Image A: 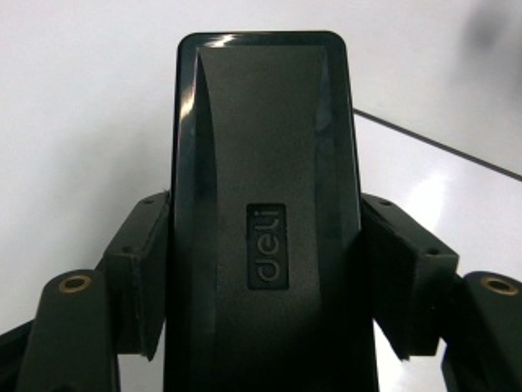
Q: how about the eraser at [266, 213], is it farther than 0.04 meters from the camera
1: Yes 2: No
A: 1
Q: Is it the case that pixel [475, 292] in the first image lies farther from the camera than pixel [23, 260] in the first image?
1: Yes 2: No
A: 2
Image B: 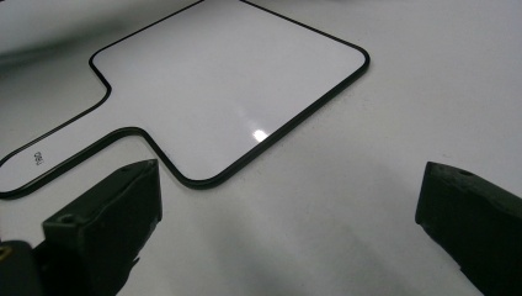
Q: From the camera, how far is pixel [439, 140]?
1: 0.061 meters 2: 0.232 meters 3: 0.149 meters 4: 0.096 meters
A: 3
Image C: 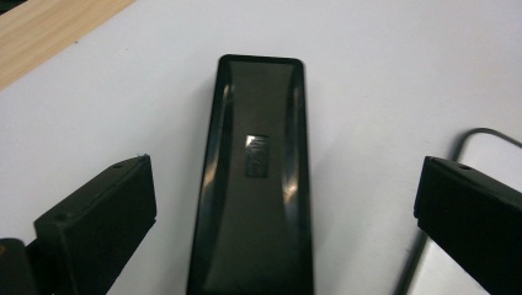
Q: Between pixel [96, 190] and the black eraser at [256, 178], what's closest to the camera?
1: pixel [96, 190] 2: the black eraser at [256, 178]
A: 1
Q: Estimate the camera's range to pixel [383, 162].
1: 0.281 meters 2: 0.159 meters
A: 2
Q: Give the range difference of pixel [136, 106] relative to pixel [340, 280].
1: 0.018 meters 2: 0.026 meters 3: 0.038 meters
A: 3
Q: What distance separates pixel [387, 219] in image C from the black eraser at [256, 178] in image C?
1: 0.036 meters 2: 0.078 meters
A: 2
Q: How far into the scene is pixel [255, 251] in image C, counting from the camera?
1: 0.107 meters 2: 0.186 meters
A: 1
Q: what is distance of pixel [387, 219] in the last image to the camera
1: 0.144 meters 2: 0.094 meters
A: 1
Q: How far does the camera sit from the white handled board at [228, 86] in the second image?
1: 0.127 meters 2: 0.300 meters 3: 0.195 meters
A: 3
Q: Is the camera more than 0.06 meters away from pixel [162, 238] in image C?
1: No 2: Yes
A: 2
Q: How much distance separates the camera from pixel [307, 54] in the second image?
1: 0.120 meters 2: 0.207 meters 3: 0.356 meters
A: 2
